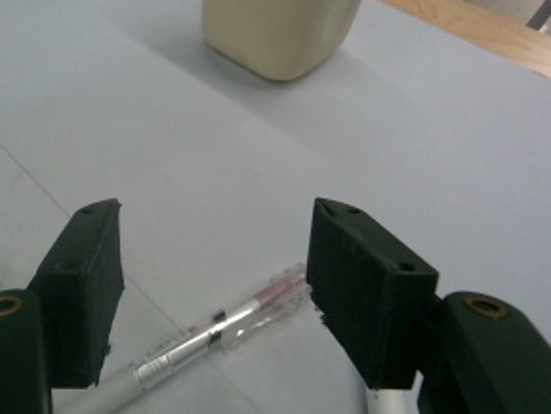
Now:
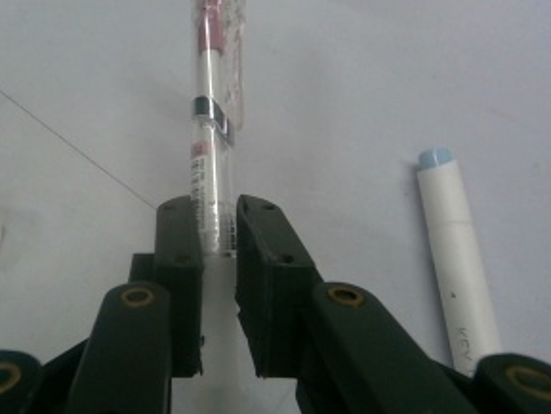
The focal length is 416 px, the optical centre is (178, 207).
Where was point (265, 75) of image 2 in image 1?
[244, 192]
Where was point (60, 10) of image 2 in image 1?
[83, 109]
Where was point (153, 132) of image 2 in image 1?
[146, 222]
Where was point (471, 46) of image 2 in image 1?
[403, 198]
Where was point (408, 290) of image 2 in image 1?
[341, 389]
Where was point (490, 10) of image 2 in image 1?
[418, 174]
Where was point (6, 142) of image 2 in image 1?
[17, 208]
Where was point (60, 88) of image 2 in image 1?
[72, 172]
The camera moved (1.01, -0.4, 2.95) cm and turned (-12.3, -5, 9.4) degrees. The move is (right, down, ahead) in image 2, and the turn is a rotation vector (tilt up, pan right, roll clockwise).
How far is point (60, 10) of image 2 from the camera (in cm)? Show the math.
In image 1: (83, 109)
Lens distortion: small
Without the rotation = (83, 109) rotated by (12.3, 5, -9.4) degrees = (92, 27)
Disparity in x = 92 - 60 = 32 px
Pixels from centre = 92 - 178 = -86 px
Depth = (focal length · move right - pixels from centre · move ahead) / disparity = (416 · 1.01 - (-86) · 2.95) / 32 = (420.16 - (-253.7)) / 32 = 673.86 / 32 = 21.1 cm
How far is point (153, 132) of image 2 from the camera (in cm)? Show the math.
In image 1: (146, 222)
Lens distortion: small
Without the rotation = (146, 222) rotated by (12.3, 5, -9.4) degrees = (178, 134)
Disparity in x = 178 - 153 = 25 px
Pixels from centre = 178 - 178 = 0 px
Depth = (focal length · move right - pixels from centre · move ahead) / disparity = (416 · 1.01 - 0 · 2.95) / 25 = (420.16 - 0) / 25 = 420.16 / 25 = 16.8 cm
